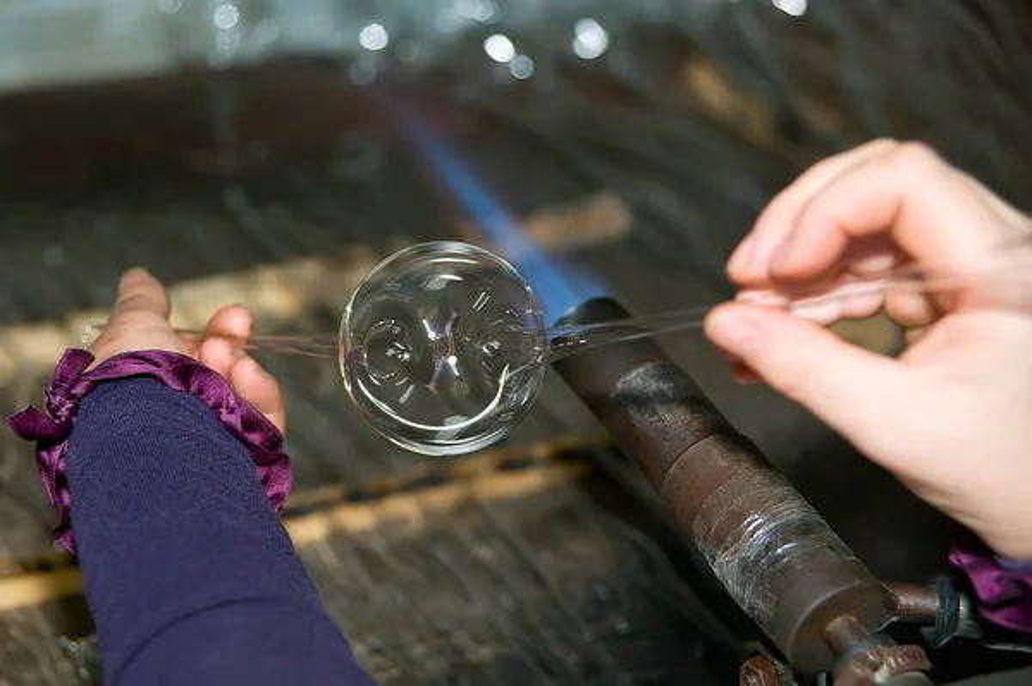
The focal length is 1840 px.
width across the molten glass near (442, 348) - 6.8 cm
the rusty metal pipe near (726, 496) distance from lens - 55.9 cm
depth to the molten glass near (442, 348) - 62.3 cm
